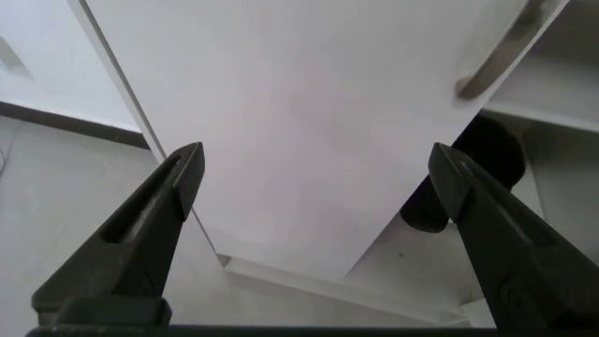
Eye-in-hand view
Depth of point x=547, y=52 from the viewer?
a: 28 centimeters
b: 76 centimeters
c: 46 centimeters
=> a: 28 centimeters
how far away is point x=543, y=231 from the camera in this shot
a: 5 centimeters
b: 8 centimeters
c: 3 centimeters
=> b: 8 centimeters
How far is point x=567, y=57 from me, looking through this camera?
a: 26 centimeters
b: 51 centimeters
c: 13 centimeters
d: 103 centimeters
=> a: 26 centimeters
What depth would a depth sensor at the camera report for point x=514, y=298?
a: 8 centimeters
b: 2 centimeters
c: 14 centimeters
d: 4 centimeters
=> a: 8 centimeters
